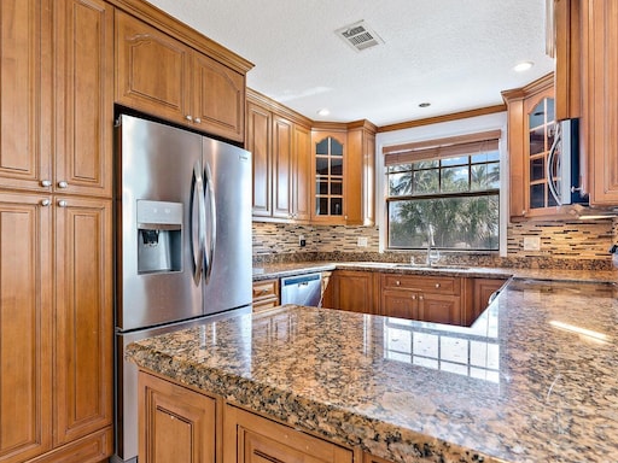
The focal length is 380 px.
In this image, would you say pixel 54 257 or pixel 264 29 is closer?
pixel 54 257

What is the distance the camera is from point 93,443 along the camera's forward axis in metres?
1.79

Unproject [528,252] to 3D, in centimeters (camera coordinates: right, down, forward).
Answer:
(205, 20, 353)

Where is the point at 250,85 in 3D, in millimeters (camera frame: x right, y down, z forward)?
(-489, -1221, 3157)

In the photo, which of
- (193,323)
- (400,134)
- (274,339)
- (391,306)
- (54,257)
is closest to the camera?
(274,339)

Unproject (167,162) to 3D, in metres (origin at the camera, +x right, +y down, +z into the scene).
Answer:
(-0.76, -0.37, 2.03)

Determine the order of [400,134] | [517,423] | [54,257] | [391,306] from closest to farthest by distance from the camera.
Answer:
[517,423] → [54,257] → [391,306] → [400,134]

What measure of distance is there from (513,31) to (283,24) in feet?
4.56

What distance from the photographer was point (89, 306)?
1775 mm

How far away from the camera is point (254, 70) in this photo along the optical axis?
2.86m

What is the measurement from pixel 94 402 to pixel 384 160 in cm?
358

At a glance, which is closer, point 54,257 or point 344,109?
point 54,257

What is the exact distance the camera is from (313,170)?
4.04m

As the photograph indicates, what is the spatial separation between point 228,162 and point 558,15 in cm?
184

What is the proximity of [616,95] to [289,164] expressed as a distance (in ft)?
8.98

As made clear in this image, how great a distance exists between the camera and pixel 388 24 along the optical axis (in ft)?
7.28

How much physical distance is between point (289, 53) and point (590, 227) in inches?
113

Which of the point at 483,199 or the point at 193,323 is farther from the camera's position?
the point at 483,199

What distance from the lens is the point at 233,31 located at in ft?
7.54

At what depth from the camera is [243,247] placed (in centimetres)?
253

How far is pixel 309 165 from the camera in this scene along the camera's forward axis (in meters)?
4.04

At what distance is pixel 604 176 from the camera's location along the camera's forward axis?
1.38 metres

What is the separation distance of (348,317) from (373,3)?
172 cm
